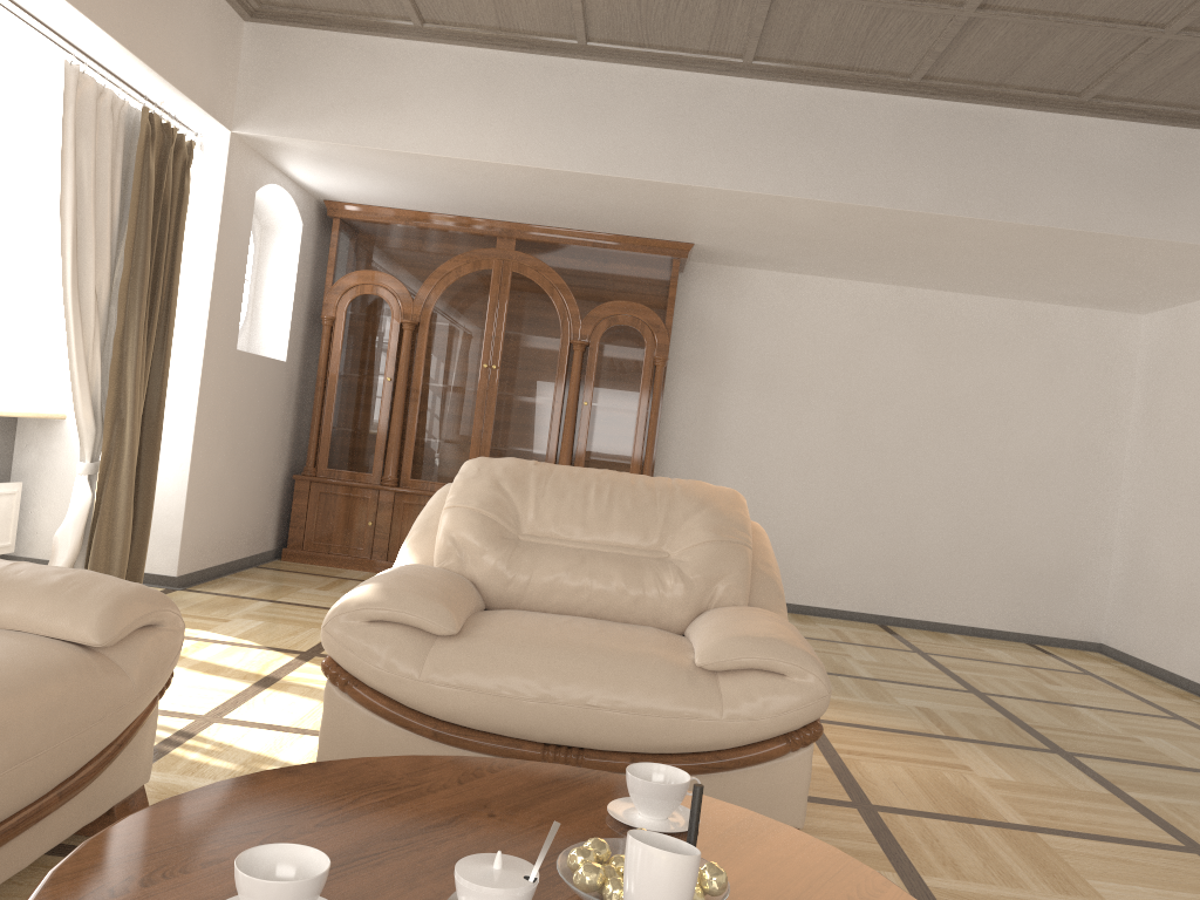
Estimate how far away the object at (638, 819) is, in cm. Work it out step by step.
Endpoints: (607, 809), (688, 821)
Physical size ≈ 13.1 cm
Apparent size = √((688 - 607)² + (821 - 809)²) = 82 px
Focal length ≈ 1040 px
Depth = focal length × physical size / apparent size = 1040 × 13.1 / 82 = 166.1 cm
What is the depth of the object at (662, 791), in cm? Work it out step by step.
Endpoints: (626, 781), (692, 781)
Physical size ≈ 10.5 cm
Apparent size = 692 - 626 = 66 px
Depth = focal length × physical size / apparent size = 1040 × 10.5 / 66 = 165.5 cm
